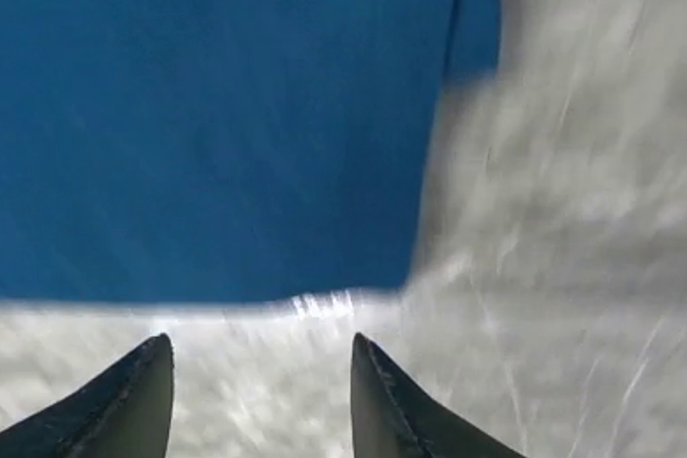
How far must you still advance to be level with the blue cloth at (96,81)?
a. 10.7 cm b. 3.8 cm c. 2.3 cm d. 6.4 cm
a. 10.7 cm
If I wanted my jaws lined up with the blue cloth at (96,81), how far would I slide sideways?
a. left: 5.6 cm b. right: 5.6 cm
a. left: 5.6 cm
